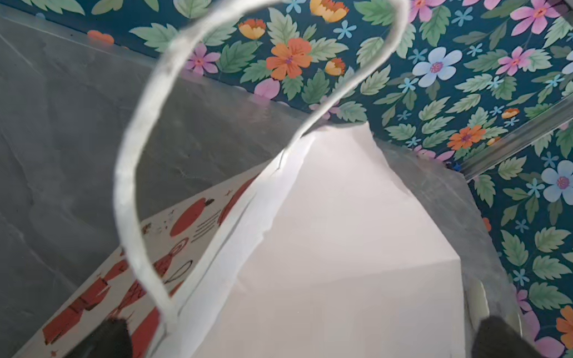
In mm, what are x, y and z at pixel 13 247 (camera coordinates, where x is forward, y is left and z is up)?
(339, 230, -51)

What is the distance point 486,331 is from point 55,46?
1.662 feet

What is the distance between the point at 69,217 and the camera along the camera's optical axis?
37.3 centimetres

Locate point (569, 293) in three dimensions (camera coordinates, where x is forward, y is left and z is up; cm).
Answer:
(74.6, -56.8, -21.0)

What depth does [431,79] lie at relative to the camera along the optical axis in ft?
2.173

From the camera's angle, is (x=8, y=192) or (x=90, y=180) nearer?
(x=8, y=192)

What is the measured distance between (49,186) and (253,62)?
317mm

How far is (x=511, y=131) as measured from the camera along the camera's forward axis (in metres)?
0.834

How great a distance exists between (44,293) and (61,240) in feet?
0.143

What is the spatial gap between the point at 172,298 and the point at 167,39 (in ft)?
1.502

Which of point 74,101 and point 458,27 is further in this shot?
point 458,27

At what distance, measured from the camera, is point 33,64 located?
1.366 feet

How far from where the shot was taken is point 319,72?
0.610 meters

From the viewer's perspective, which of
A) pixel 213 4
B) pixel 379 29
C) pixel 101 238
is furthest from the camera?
pixel 379 29

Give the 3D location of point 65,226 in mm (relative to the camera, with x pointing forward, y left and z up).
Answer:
(367, 204, -38)

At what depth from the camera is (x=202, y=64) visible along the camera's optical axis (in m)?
0.561

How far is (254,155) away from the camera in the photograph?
539 millimetres

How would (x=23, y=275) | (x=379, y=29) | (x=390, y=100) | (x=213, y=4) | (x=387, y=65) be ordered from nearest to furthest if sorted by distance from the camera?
(x=23, y=275), (x=213, y=4), (x=379, y=29), (x=387, y=65), (x=390, y=100)

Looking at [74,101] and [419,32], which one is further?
[419,32]

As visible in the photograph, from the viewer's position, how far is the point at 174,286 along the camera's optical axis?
15.5 cm

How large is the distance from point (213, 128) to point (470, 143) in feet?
2.067

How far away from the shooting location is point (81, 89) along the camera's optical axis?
17.15 inches

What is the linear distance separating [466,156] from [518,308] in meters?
0.328
